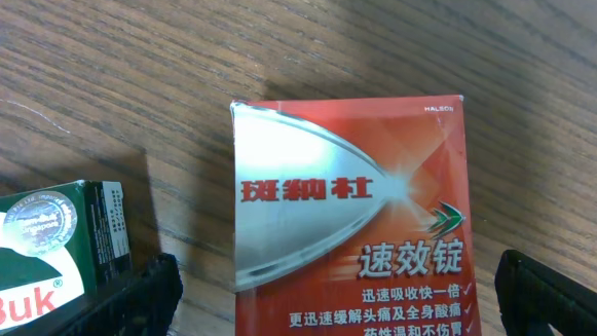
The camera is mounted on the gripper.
Please tell me how far I should go up or down in the tool frame to center on the red box at x=348, y=192. Reply in plain English.
About 2.0 centimetres up.
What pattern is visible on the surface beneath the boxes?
The surface has a streaked wood-grain pattern.
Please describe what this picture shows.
The picture shows a red and silver box with Chinese text lying on a wooden surface, with part of a green box at the left and dark gripper fingers at the lower edges.
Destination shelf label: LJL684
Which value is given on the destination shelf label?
The destination shelf label gives the value LJL684.
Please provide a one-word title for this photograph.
Packaging
